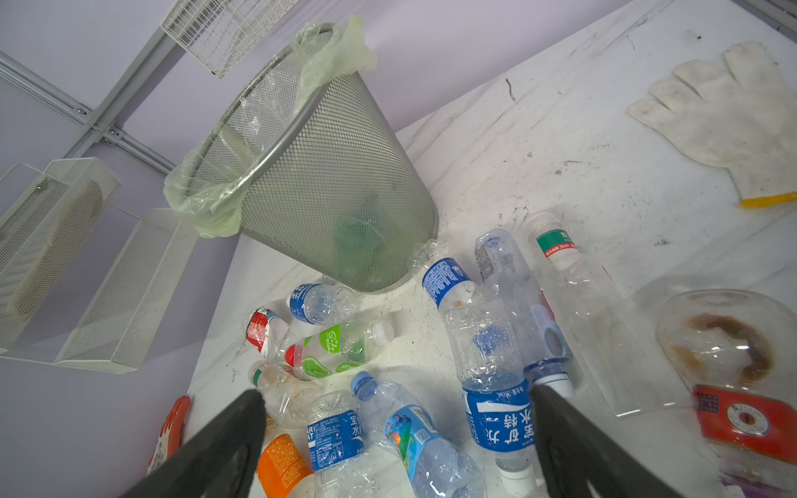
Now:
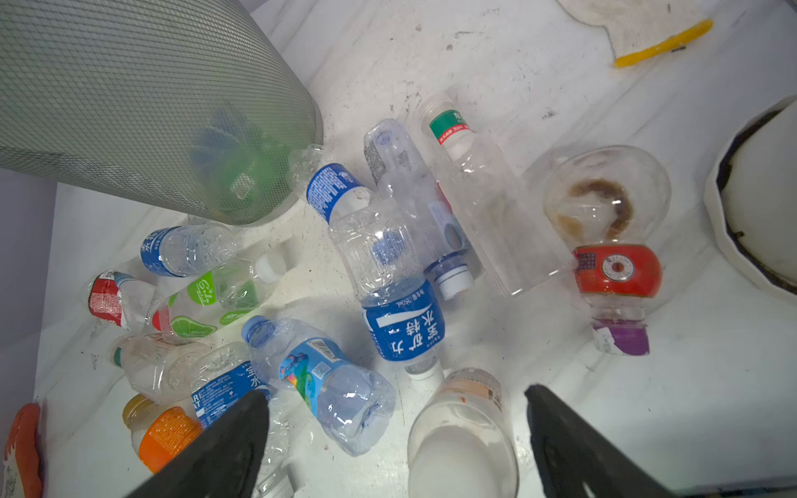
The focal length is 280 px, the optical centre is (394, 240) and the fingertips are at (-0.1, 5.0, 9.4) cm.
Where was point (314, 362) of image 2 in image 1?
[416, 427]
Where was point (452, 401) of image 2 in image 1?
out of view
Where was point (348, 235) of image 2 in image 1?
[461, 324]
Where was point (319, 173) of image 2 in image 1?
[436, 264]
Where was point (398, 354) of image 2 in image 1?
[493, 443]
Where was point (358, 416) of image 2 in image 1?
[449, 494]
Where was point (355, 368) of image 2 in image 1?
[449, 445]
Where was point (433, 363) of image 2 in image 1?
[526, 466]
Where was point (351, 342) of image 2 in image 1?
[443, 421]
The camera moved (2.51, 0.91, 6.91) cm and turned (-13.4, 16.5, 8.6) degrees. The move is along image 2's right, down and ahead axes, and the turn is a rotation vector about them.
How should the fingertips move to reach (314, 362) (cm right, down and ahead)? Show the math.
Match in image 1: (416, 427)
Lens distortion: small
With the camera's turn undone = (416, 427) rotated by (13.4, -16.5, -8.6) degrees = (357, 346)
Shift in x = 357 - 314 = 43 px
Pixels from centre = 357 - 394 = -37 px
Depth = (focal length * move right - pixels from centre * move ahead) / shift = (280 * 2.51 - (-37) * 6.91) / 43 = (702.8 - (-255.67)) / 43 = 958.47 / 43 = 22.3 cm
Right of the camera ~ -6.4 cm
Down from the camera ~ 9.1 cm
From the fingertips = (right, down, depth) - fingertips = (-6.4, 9.1, 22.3) - (-0.1, 5.0, 9.4) = (-6.3, 4.1, 12.9) cm
If I closed now, would that point be between the fingertips? no
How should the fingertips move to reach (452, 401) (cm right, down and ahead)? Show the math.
Match in image 1: out of view, so can't triangulate
Depth ~ 15.6 cm
Right of the camera ~ 3.2 cm
Down from the camera ~ 8.4 cm
From the fingertips = (right, down, depth) - fingertips = (3.2, 8.4, 15.6) - (-0.1, 5.0, 9.4) = (3.3, 3.4, 6.2) cm
If I closed now, would that point be between the fingertips? no
